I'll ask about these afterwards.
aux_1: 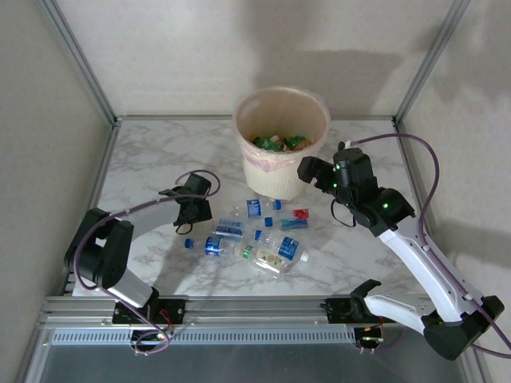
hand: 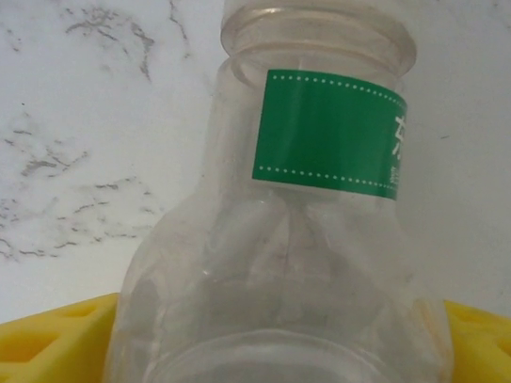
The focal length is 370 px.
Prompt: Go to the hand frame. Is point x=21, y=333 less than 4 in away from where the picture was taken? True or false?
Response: true

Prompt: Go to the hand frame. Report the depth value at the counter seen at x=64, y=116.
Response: 4.1 in

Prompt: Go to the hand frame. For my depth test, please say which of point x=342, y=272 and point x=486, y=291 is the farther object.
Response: point x=486, y=291

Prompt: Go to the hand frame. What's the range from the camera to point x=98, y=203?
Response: 4.2 in

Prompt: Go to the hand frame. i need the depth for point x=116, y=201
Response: 4.2 in

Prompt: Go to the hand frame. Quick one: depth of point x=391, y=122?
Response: 3.2 in

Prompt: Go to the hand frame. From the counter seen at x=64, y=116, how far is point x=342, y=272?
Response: 3.4 in

